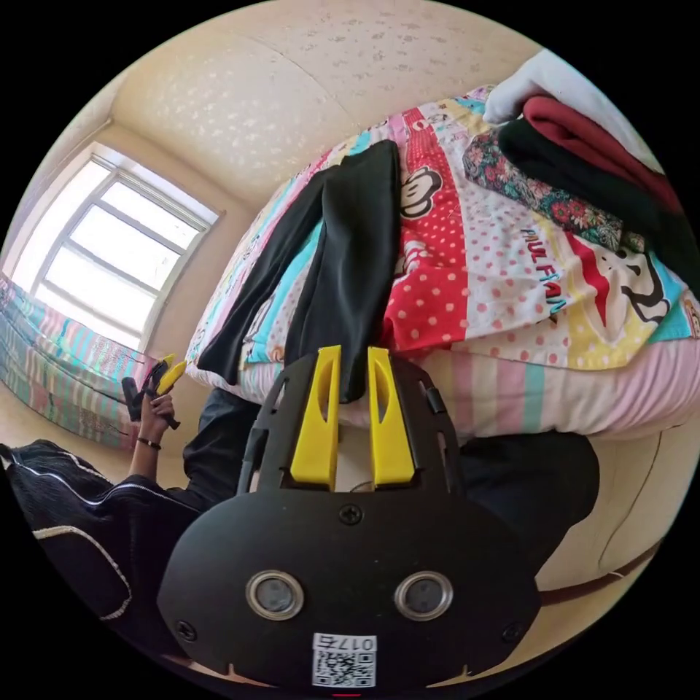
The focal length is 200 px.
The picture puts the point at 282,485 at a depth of 56 millimetres.
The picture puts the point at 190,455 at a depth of 367 millimetres.
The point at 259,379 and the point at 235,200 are 1974 millimetres apart.
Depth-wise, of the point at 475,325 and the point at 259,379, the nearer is the point at 475,325.
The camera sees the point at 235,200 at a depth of 1343 millimetres.
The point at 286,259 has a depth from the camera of 442 millimetres.
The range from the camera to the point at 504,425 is 135 millimetres.
